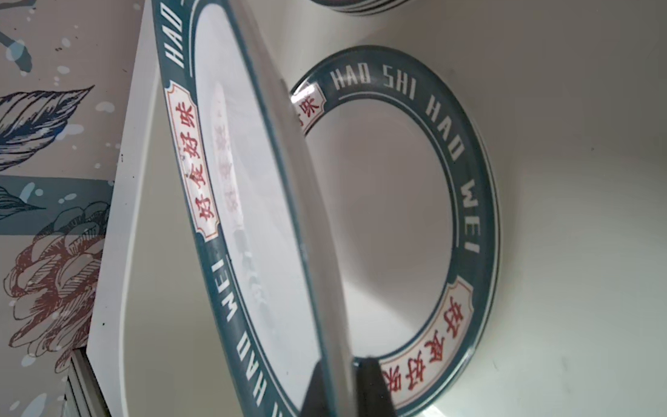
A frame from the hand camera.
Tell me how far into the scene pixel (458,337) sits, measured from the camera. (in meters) 0.171 metres
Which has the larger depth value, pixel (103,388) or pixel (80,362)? pixel (80,362)
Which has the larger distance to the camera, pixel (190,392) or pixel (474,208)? pixel (190,392)
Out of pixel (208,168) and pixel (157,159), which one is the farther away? pixel (157,159)
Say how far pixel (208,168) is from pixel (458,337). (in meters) 0.134 metres
